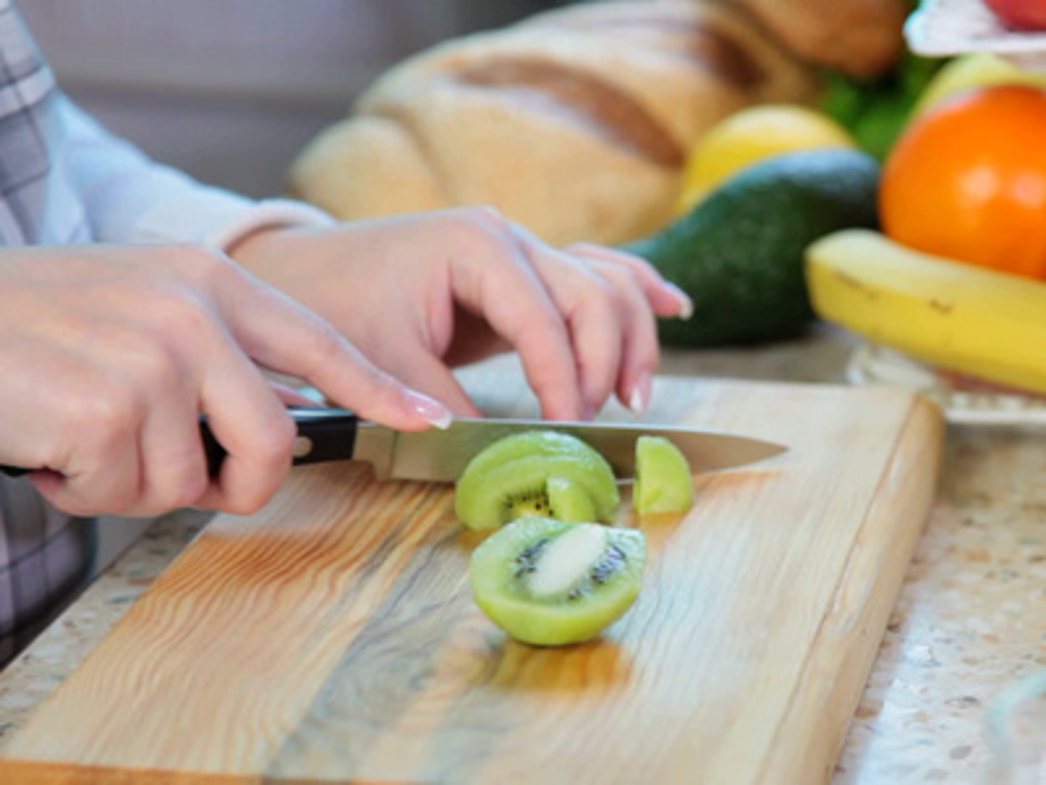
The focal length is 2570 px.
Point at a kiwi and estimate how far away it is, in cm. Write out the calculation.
Position in the image: (558, 579)
Edge pixels: (472, 587), (641, 569)
Span in pixels = √((641 − 472)² + (587 − 569)²) = 170 px
True span ≈ 4.5 cm
Depth = focal length × true span / span in pixels = 2570 × 4.5 / 170 = 68.0 cm
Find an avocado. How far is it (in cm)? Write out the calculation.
Position in the image: (759, 244)
Edge pixels: (660, 333), (864, 153)
Span in pixels = √((864 − 660)² + (333 − 153)²) = 272 px
True span ≈ 10.7 cm
Depth = focal length × true span / span in pixels = 2570 × 10.7 / 272 = 101.1 cm
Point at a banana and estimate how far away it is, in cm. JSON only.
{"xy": [966, 315], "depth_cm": 88.1}
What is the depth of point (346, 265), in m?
0.81
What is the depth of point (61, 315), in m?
0.67
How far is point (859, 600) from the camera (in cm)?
70.1
